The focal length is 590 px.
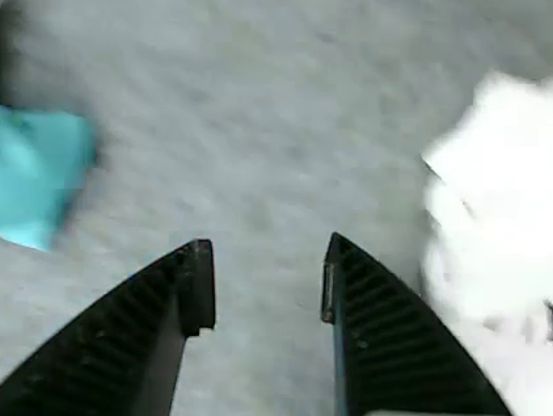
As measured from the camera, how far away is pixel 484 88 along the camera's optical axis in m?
0.234

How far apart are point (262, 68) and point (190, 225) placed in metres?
0.071

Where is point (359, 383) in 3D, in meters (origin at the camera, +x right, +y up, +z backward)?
(0.012, -0.025, -0.091)

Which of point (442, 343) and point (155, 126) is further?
point (155, 126)

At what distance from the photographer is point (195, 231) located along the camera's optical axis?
248mm

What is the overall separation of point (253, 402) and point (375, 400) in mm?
204

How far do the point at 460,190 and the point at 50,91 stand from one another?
167 millimetres

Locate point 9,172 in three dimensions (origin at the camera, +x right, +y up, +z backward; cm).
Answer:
(-9.1, 1.2, -19.8)

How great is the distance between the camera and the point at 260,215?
247 mm

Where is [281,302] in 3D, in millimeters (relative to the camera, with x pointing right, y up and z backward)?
(2, -41, -263)

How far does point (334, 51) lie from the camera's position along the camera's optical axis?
225 millimetres

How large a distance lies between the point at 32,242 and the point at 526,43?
204 millimetres

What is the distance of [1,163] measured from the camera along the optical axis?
19.5 centimetres

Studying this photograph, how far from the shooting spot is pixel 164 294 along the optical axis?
0.373ft

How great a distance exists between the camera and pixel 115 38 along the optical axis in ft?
0.712

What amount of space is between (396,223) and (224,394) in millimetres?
110

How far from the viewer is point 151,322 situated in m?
0.105

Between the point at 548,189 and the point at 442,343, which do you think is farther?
the point at 548,189

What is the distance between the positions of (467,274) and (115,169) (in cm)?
15.3

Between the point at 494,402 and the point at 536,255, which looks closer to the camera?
the point at 494,402

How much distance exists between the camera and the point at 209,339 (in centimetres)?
26.7
